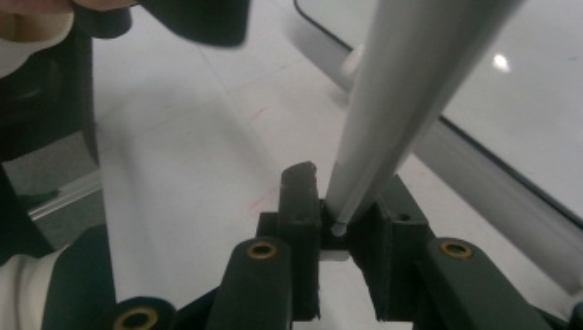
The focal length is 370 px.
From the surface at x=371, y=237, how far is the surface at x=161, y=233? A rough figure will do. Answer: 16 centimeters
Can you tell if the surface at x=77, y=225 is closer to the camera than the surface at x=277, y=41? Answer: no
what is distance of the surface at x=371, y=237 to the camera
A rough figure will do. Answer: 8 centimeters
